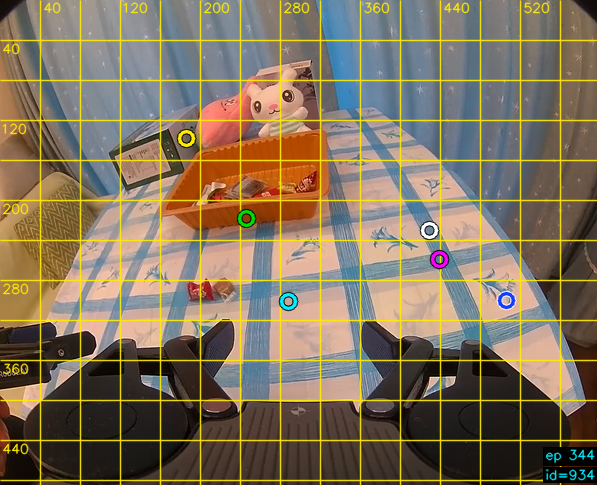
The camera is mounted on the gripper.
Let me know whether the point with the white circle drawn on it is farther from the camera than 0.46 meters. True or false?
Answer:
false
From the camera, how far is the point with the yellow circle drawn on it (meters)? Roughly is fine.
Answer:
It's 0.67 meters away.
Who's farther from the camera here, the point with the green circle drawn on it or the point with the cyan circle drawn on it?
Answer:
It's the point with the green circle drawn on it.
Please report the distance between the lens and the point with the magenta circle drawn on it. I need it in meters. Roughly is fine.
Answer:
0.33 meters or so.
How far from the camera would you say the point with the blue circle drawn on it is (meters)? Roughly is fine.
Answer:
0.26 meters from the camera.
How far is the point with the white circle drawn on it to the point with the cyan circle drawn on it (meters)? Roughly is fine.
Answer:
Straight line: 0.22 meters.
